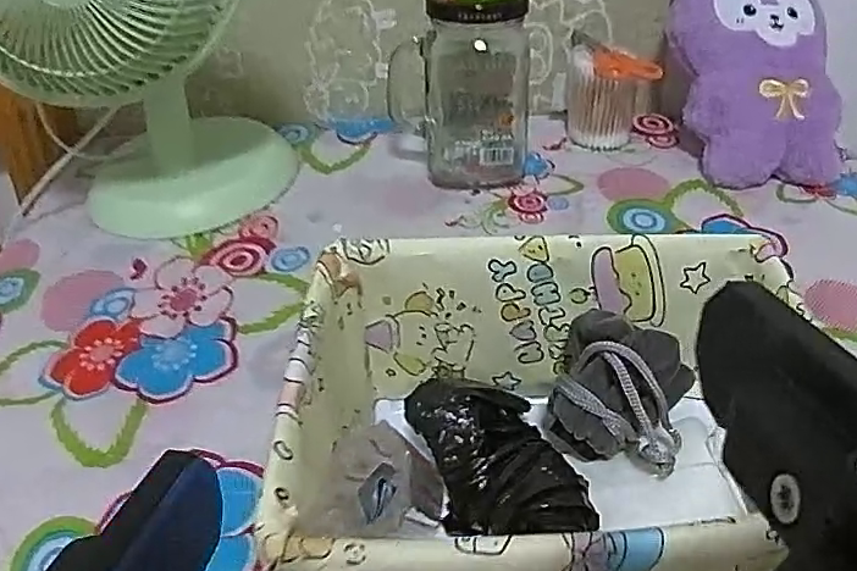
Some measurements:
Query: Would the grey drawstring pouch located at column 618, row 389 be in the half of this photo touching the neighbouring image if the neighbour went on the left?
Result: no
Query: Sorting the grey drawstring pouch located at column 618, row 389 and the purple plush bunny located at column 758, row 64 by pixel x in descending order, which comes first, the grey drawstring pouch located at column 618, row 389 or the purple plush bunny located at column 758, row 64?
Result: the purple plush bunny
Query: If a flash went off at the camera, which object would its light reach first, the cotton-swab jar located at column 606, row 100 or the grey drawstring pouch located at column 618, row 389?
Result: the grey drawstring pouch
Query: Someone told to hand over the right one of the purple plush bunny located at column 758, row 64 and the cotton-swab jar located at column 606, row 100, as seen in this photo, gives the purple plush bunny located at column 758, row 64. Was that wrong?
Result: no
Query: Starting from the middle of the photo, should the arm slide right or left to touch the cotton-swab jar located at column 606, row 100?
Result: right
